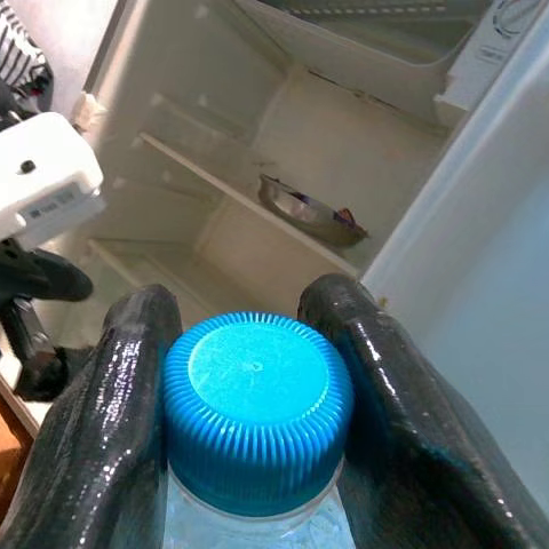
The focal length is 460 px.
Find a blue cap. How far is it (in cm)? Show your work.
Pixel: (259, 395)
Edges: (259, 313), (259, 516)
Size in pixels = 516 - 313 = 203 px
Actual size ≈ 3.1 cm
Distance = focal length × actual size / size in pixels = 460 × 3.1 / 203 = 7.0 cm
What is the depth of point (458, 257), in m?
0.27
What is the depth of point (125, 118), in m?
0.63
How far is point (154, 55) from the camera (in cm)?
61.0
